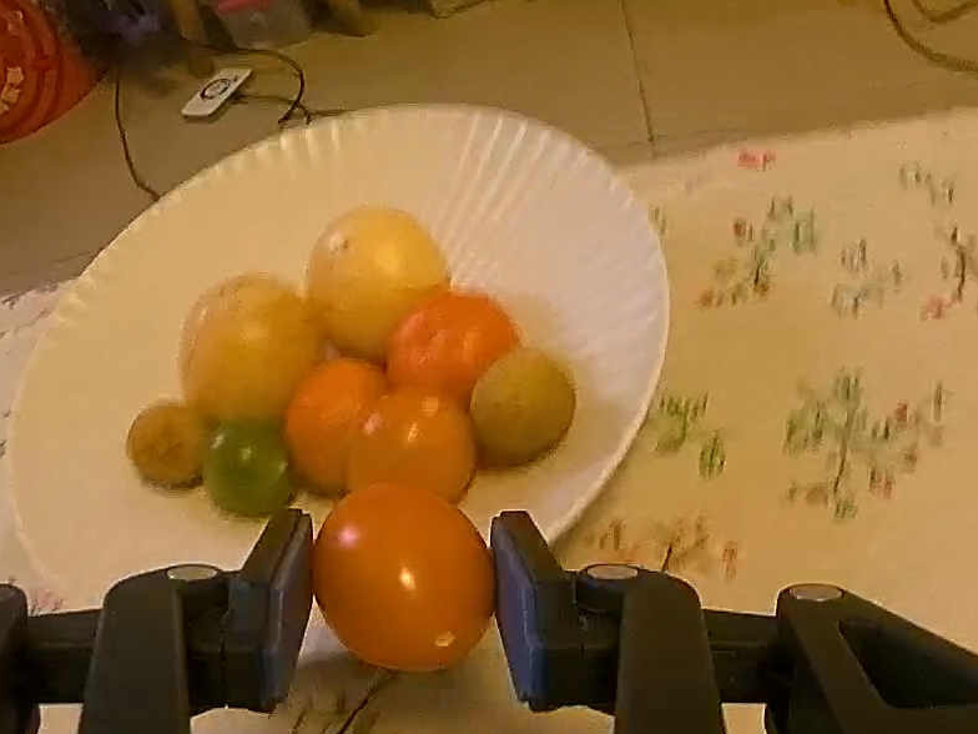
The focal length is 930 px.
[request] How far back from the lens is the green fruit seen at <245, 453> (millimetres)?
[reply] 259
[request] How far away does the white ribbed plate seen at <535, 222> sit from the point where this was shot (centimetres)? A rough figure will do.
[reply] 29
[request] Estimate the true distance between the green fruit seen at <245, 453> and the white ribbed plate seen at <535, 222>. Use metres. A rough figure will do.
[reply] 0.12
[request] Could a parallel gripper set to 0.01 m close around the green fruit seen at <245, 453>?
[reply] No.
